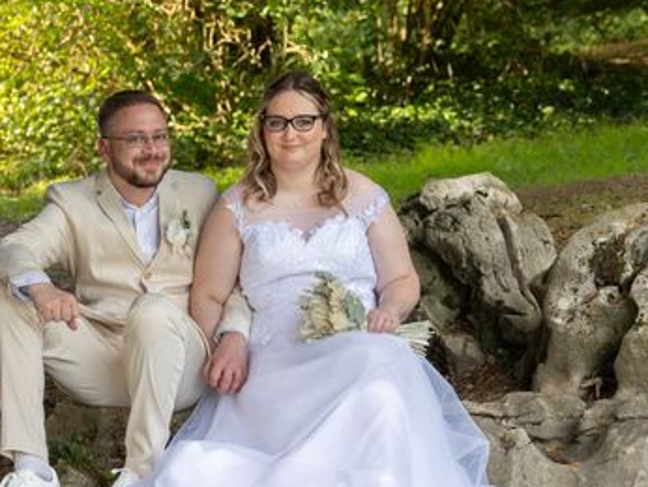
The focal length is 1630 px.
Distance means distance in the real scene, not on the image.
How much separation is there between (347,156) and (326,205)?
8.24 metres

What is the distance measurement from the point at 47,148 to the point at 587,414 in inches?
375

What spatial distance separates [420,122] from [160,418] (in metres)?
9.61

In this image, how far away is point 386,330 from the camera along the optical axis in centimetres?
563

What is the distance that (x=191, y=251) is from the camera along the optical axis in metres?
5.95

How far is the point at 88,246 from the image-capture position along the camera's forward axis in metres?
5.88

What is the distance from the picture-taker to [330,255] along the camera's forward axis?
5807 millimetres

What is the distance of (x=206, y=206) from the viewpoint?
6045 mm

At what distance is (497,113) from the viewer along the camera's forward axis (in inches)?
596

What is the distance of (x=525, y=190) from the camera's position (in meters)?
10.2

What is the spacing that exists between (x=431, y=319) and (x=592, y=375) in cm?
83

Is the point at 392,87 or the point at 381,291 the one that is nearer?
the point at 381,291

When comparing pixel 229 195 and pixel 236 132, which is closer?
pixel 229 195

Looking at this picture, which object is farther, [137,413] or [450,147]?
[450,147]

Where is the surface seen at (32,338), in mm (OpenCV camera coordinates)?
(-986, 320, 5465)

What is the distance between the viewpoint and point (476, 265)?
7.05 metres

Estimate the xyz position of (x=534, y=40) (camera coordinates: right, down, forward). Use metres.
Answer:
(2.08, -2.01, 16.39)

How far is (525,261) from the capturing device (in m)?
7.15

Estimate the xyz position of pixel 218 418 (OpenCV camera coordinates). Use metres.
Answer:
(-0.36, 0.60, 5.58)

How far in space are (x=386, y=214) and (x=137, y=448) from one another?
1.26 meters

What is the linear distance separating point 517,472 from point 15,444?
180 centimetres
